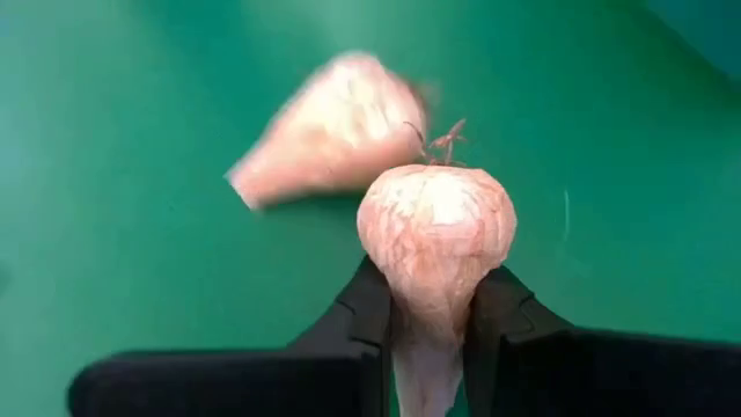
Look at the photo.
What's the forward offset of the garlic bulb at (x=345, y=129) from the fingertips along the tool axis? No need to be exact. -> Approx. 1 inch
Is the garlic bulb at (x=345, y=129) on the gripper's line, within 0.87 inches? -> No
